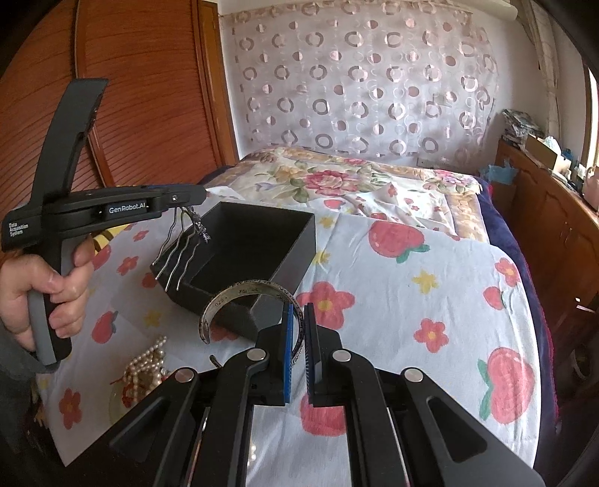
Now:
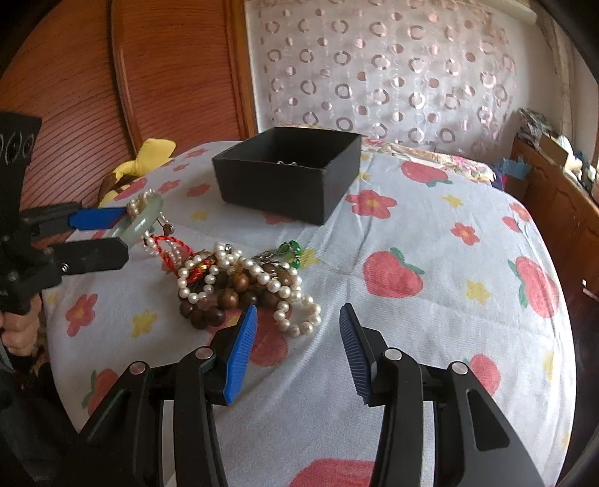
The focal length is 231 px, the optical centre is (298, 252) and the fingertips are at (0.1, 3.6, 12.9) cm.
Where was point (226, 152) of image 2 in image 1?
[167, 254]
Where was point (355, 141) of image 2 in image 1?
[309, 222]
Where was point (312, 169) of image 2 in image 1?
[243, 309]
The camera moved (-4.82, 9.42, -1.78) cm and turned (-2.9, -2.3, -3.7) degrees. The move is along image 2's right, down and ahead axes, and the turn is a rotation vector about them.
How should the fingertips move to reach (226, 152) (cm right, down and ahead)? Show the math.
Same point in image 1: (167, 254)
Lens distortion: too large to triangulate
Estimated depth ≈ 23.2 cm
Right of the camera ≈ -8.0 cm
Down from the camera ≈ -11.2 cm
From the fingertips = (right, down, depth) − fingertips = (-8.0, -11.2, 23.2) − (0.1, 3.6, 12.9) = (-8.1, -14.8, 10.3) cm
Would closing now pinch that exact spot? no
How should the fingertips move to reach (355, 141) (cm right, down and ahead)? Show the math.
Same point in image 1: (309, 222)
Lens distortion: too large to triangulate
Estimated depth ≈ 22.7 cm
Right of the camera ≈ 6.3 cm
Down from the camera ≈ -12.2 cm
From the fingertips = (right, down, depth) − fingertips = (6.3, -12.2, 22.7) − (0.1, 3.6, 12.9) = (6.2, -15.8, 9.8) cm
Would closing now pinch that exact spot? no
